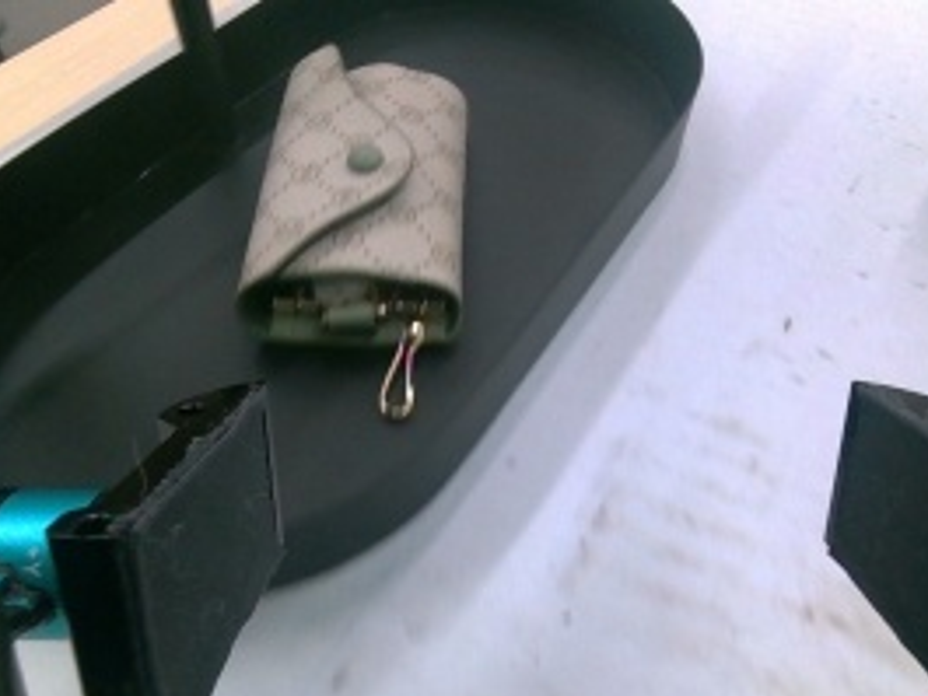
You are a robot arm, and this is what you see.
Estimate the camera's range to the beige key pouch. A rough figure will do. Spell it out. Twenty-one centimetres.
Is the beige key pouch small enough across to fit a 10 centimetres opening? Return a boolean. True
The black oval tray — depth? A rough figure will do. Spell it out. Twenty-two centimetres.
